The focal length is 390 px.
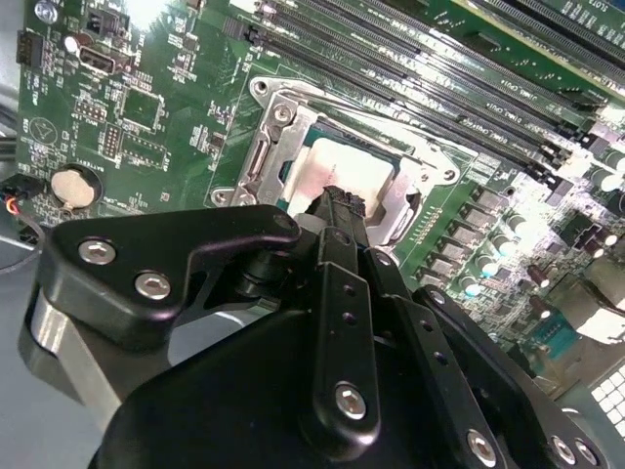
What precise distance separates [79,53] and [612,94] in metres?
0.19

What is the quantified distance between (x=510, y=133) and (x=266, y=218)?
122 millimetres

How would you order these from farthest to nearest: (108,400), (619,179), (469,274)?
(469,274)
(619,179)
(108,400)

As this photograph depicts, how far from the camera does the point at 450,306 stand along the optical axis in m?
0.12

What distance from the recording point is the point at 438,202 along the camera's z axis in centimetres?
18.9

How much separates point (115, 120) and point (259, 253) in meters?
0.12

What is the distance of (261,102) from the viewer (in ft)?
0.54

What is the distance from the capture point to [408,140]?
172 mm

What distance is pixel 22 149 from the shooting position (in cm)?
18.0

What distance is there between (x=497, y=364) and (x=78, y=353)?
0.307 feet

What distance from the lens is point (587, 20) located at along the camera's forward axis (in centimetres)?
14.6

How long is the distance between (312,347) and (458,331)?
52mm

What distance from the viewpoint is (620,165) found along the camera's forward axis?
169 mm

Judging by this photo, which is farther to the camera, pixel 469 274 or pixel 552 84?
pixel 469 274

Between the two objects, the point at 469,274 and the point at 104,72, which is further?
the point at 469,274

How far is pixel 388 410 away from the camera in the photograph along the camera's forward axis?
0.07m

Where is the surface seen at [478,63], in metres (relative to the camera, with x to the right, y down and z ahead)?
(0.068, -0.068, 0.155)

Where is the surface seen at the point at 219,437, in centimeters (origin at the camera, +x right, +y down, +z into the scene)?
(-1.3, 2.9, 5.5)

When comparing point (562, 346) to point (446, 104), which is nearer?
point (446, 104)

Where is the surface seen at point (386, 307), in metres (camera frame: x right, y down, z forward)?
(0.020, 0.020, 0.103)

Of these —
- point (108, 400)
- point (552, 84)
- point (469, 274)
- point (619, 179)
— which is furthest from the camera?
point (469, 274)

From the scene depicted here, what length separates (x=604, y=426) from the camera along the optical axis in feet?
0.61
